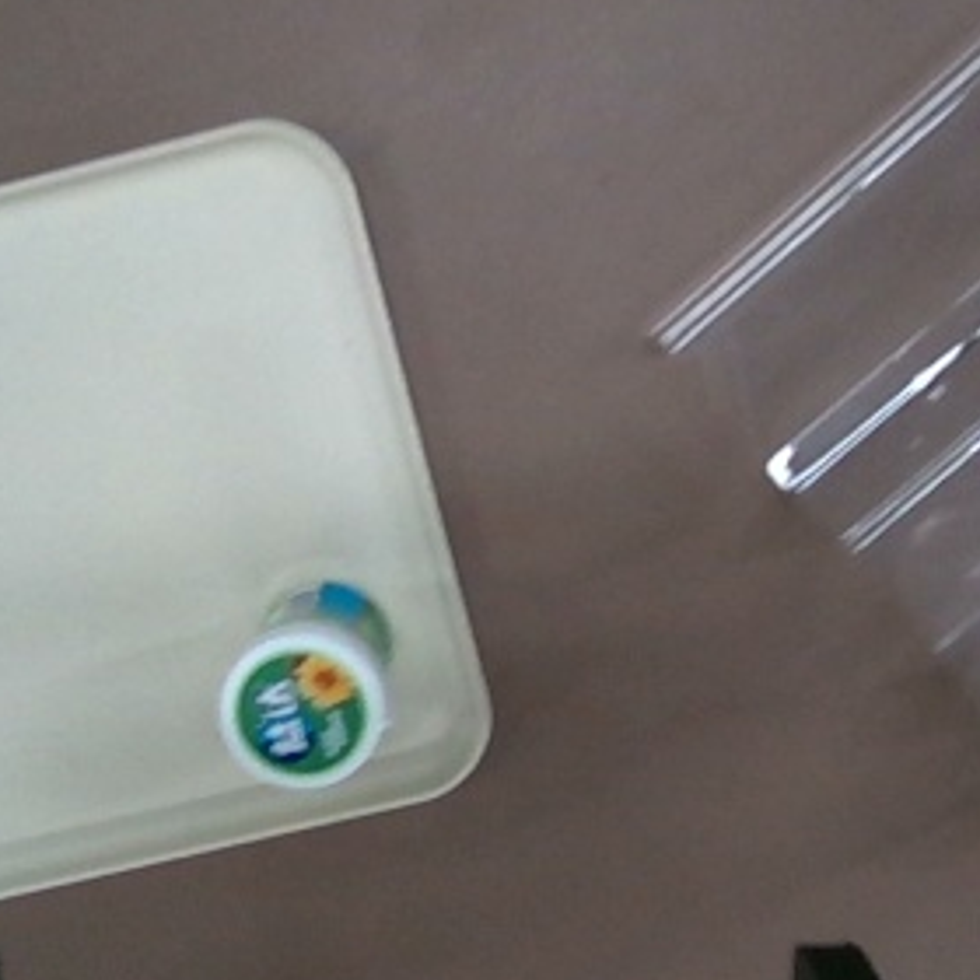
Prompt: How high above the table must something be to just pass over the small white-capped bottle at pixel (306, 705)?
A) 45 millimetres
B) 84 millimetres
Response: B)

